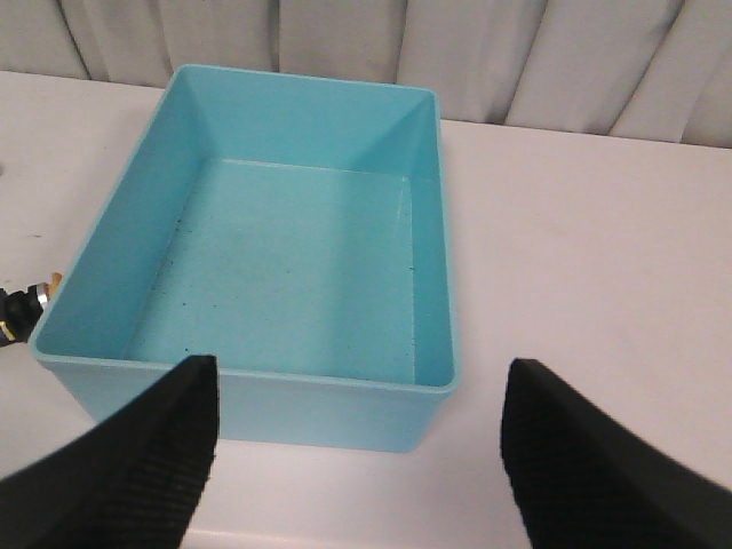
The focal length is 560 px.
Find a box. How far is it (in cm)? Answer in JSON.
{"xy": [268, 235], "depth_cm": 51.3}
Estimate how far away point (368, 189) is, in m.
0.567
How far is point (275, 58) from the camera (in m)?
0.624
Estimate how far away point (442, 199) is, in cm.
42.4
